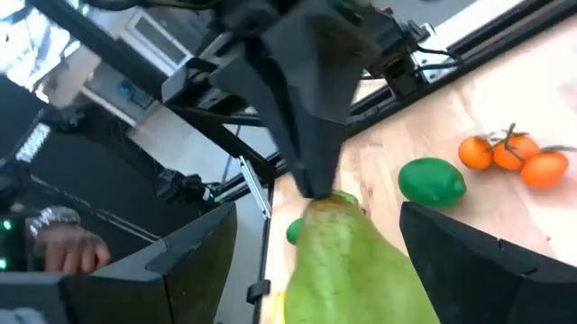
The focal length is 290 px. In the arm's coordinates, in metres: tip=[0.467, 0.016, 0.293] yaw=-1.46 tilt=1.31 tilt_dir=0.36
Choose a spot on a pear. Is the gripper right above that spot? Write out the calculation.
Pear: at (361, 265)
Spot straight below the gripper: (362, 247)
Error right in the picture: about -0.004 m
Error up in the picture: about -0.006 m
Picture right, in the arm's axes = (cos(yaw), sin(yaw)) = (cos(-1.46), sin(-1.46)) = (0.111, -0.994)
Picture up, in the arm's axes = (-sin(yaw), cos(yaw)) = (0.994, 0.111)
Move = error right * picture right + error up * picture up = -0.004 * (0.111, -0.994) + (-0.006) * (0.994, 0.111) = (-0.006, 0.003) m
Goal = tip + move = (0.467, 0.016) + (-0.006, 0.003) = (0.461, 0.019) m
Length of the move = sqrt((-0.006)^2 + 0.003^2) = 0.007 m
Lined up (within 0.02 m)? 0.007 < 0.02, so yes
